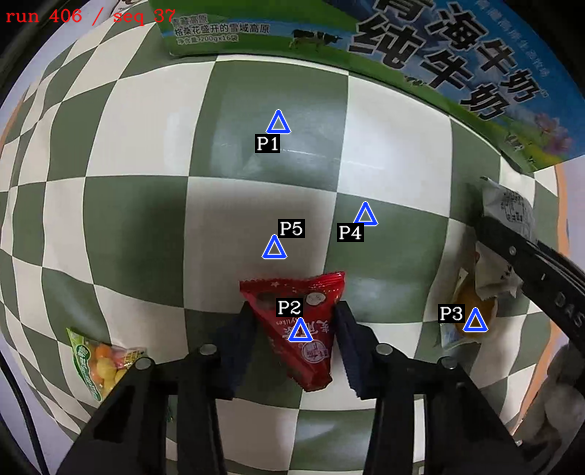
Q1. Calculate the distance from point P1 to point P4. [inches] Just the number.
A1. 2.4

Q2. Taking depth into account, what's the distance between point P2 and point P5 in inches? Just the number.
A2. 1.5

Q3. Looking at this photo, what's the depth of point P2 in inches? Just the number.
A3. 3.8

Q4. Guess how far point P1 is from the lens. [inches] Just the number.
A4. 3.8

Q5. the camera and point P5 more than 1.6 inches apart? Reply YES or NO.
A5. YES

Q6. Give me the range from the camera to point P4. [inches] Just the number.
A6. 4.1

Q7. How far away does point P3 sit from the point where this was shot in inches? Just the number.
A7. 3.8

